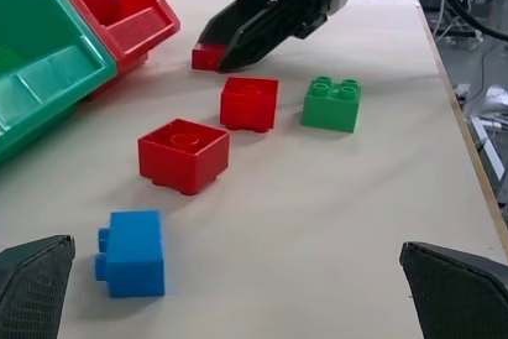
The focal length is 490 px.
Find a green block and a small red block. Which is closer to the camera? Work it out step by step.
Green block: at (333, 102), depth ≈ 28.9 cm
Small red block: at (207, 56), depth ≈ 38.3 cm
Depths: 28.9 < 38.3
Closer to the camera: green block
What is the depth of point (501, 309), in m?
0.070
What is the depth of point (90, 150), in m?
0.268
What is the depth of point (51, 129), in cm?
28.9
